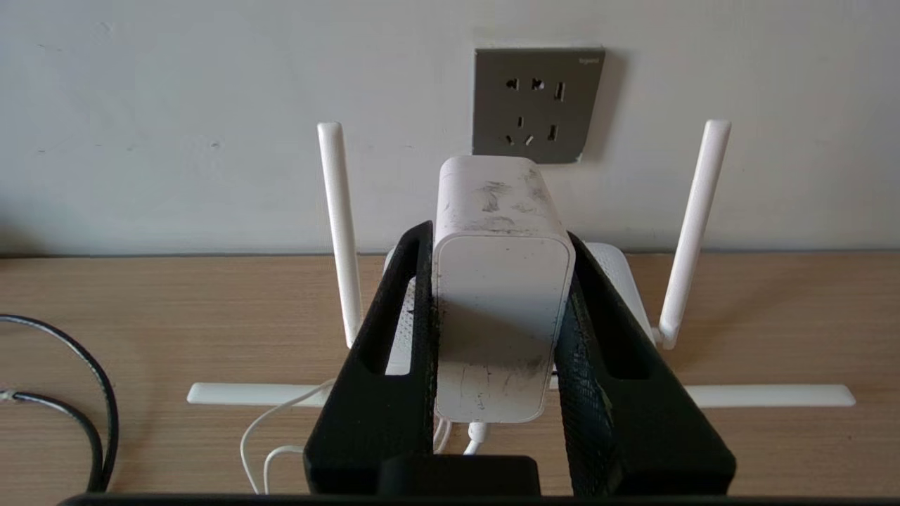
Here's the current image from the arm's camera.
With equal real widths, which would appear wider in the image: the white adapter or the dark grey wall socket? The white adapter
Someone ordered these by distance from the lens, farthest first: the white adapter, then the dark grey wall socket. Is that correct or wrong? Wrong
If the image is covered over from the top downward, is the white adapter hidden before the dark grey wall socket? No
